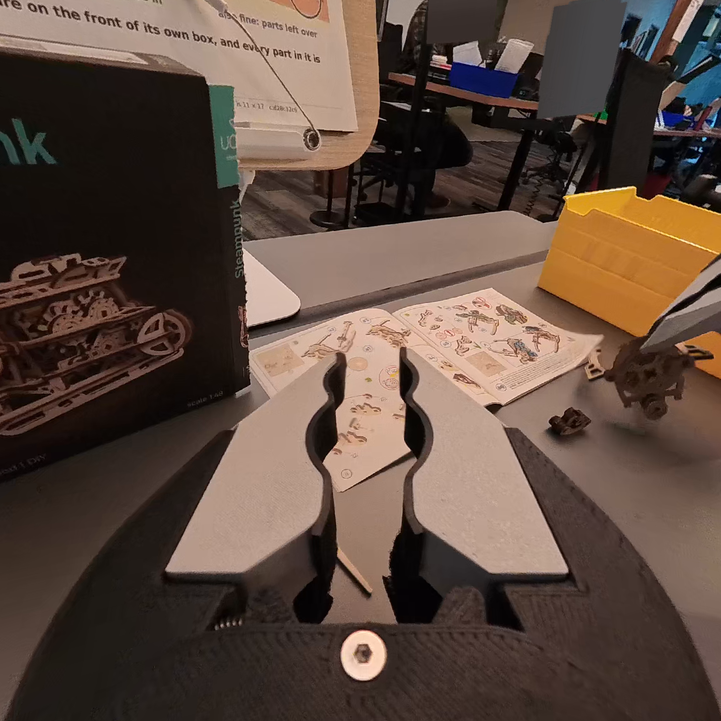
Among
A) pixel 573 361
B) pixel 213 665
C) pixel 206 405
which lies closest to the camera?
pixel 213 665

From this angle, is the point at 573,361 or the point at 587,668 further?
the point at 573,361

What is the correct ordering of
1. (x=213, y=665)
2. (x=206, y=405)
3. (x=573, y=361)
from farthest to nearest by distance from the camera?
(x=573, y=361) > (x=206, y=405) > (x=213, y=665)

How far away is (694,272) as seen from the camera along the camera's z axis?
1.146ft

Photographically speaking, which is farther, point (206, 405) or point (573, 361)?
point (573, 361)

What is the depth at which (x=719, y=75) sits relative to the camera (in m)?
5.011

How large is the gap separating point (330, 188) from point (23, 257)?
110.05 inches

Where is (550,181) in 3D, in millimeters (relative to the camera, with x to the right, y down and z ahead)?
(2166, -1991, 4416)

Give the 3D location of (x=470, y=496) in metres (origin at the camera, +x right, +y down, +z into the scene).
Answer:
(0.022, 0.028, 0.074)

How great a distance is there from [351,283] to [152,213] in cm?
26.1

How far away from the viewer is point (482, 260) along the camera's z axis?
523mm

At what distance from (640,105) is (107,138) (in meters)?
1.361

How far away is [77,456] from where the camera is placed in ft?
0.691

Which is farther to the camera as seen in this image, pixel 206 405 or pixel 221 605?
pixel 206 405

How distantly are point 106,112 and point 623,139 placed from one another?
1.254m

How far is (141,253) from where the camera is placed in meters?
0.176

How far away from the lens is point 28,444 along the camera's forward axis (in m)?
0.190

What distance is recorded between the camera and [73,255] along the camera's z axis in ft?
0.526

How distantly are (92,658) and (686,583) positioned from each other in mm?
268

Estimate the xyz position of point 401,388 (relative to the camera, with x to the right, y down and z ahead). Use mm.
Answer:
(15, 10, 130)

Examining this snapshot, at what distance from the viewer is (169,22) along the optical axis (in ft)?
0.708

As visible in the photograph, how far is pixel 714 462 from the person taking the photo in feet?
0.886

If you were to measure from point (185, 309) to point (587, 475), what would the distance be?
0.873ft
